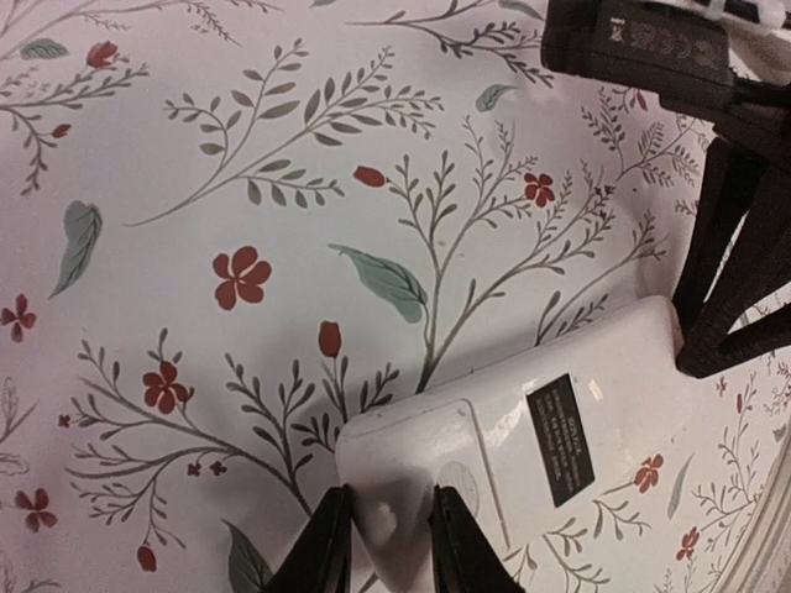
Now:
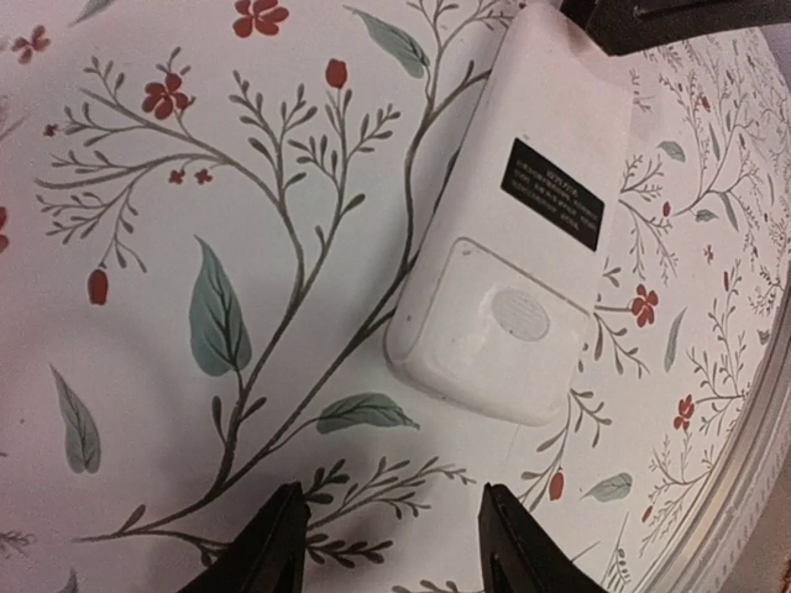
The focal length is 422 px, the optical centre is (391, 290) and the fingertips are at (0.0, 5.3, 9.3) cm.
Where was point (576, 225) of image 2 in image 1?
[559, 475]
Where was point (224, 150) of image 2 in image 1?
[232, 441]
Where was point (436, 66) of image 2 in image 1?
[435, 300]
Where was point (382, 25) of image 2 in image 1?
[373, 261]
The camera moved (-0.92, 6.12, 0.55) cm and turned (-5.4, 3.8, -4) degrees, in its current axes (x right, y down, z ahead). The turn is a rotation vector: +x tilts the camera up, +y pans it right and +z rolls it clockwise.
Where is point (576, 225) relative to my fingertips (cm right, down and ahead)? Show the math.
Same point in image 1: (559, 475)
Lens distortion: too large to triangulate
Depth by eye ~ 11.0 cm
Right of the camera ~ 5.2 cm
Down from the camera ~ -1.8 cm
From the fingertips = (right, down, depth) - fingertips = (5.2, -1.8, 11.0) - (0.0, 5.3, 9.3) = (5.2, -7.1, 1.7) cm
Between the fingers? no
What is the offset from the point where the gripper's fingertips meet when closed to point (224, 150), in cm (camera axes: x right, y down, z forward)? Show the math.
Same point in image 1: (232, 441)
Lens distortion: too large to triangulate
Depth by eye ~ 9.4 cm
Right of the camera ~ -4.1 cm
Down from the camera ~ -3.4 cm
From the fingertips = (right, down, depth) - fingertips = (-4.1, -3.4, 9.4) - (0.0, 5.3, 9.3) = (-4.1, -8.7, 0.1) cm
Between the fingers? no
